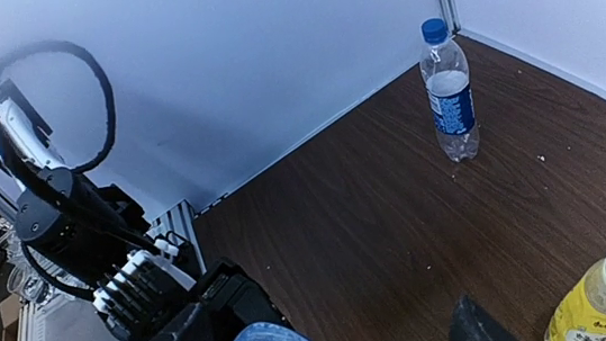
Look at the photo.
Q: If the gripper stays where it is, which is closer to its fingertips, the blue-capped bottle at (443, 64) or the yellow bottle at (593, 314)?
A: The yellow bottle
Q: The yellow bottle at (593, 314) stays where it is. Does the blue cap at (435, 33) need to be moved left or right to reach it?
A: Right
Q: Which way, up or down in the image, would the yellow bottle at (593, 314) have to slide to end up at the blue cap at (435, 33)?
A: Up
